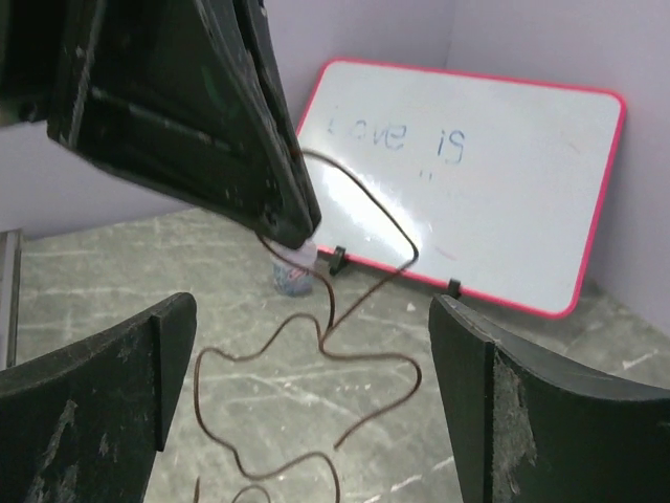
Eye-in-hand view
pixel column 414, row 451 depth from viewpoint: 419 millimeters
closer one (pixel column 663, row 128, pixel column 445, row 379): Pixel column 445, row 379
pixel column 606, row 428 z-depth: 54 millimeters
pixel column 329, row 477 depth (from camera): 394 millimeters
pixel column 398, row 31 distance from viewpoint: 741 millimeters
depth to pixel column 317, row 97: 688 millimeters
